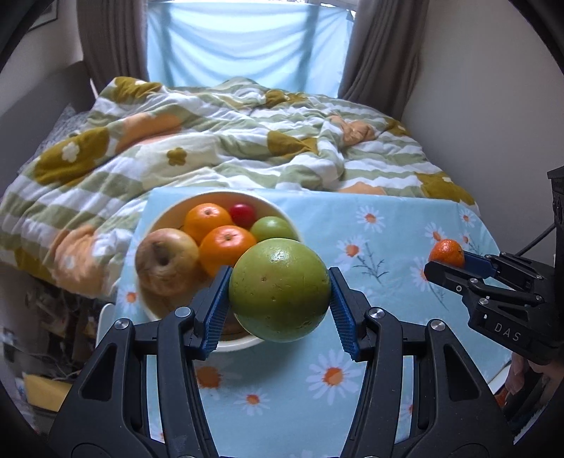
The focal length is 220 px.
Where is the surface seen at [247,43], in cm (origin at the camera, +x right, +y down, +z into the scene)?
(-20.7, -107.6, 103.5)

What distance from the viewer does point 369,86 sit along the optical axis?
1142 mm

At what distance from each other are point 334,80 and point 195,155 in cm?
119.9

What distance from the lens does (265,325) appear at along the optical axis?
3.36 inches

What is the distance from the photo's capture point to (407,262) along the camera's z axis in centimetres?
28.5

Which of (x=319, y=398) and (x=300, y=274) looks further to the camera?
(x=319, y=398)

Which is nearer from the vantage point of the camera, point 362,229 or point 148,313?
point 148,313

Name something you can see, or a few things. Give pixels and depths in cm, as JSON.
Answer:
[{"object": "table", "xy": [376, 235], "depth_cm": 31.3}, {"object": "white bowl", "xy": [160, 220], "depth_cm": 24.4}, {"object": "large green apple", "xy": [279, 289], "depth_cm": 8.4}, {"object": "small green apple", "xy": [273, 229], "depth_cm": 23.2}, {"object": "brownish apple", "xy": [166, 261], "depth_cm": 18.4}]

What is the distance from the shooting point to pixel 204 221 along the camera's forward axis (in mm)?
229

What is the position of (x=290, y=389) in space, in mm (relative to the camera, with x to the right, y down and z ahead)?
(10, 180, 171)

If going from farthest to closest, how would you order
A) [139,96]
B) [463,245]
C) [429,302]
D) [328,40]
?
[328,40]
[139,96]
[463,245]
[429,302]

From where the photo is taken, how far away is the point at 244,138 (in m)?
0.680

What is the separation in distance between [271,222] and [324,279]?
0.484ft

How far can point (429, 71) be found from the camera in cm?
83.2

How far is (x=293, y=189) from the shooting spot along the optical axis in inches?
20.08

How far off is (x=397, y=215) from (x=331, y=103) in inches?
37.23

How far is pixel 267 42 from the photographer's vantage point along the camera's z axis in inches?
41.00

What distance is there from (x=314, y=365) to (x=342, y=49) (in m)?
1.601
